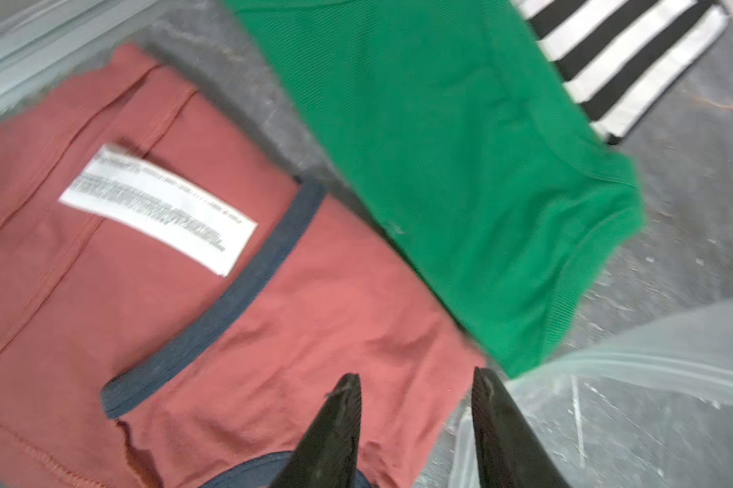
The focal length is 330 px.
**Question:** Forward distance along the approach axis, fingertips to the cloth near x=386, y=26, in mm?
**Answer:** About 196 mm, forward only.

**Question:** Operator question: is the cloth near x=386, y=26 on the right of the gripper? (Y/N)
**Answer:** N

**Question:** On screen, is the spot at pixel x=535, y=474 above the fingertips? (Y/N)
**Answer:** N.

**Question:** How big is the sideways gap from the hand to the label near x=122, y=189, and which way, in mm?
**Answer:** About 154 mm left.

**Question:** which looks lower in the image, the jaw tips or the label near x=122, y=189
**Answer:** The jaw tips are lower in the image.

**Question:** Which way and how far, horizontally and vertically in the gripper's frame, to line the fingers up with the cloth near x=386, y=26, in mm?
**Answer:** Go 21 mm left and 91 mm up.

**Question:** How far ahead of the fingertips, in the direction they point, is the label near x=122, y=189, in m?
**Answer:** About 0.098 m, forward only.

